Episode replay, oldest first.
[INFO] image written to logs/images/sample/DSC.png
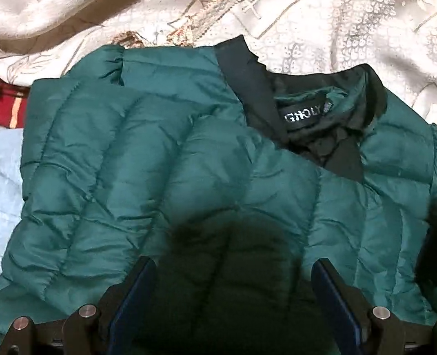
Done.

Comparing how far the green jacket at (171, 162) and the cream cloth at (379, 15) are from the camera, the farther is the cream cloth.
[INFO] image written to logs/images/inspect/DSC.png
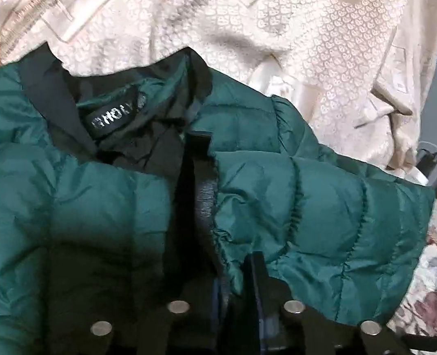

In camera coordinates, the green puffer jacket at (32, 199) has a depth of 109 mm.
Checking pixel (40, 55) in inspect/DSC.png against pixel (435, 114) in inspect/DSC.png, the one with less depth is pixel (40, 55) in inspect/DSC.png.
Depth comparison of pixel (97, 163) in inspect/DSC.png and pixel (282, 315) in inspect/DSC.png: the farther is pixel (97, 163) in inspect/DSC.png.
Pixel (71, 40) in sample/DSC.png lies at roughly 225 mm from the camera.
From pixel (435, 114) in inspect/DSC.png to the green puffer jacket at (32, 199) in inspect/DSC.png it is 1138 mm.
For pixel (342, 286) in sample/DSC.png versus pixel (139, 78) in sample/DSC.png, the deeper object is pixel (139, 78) in sample/DSC.png.
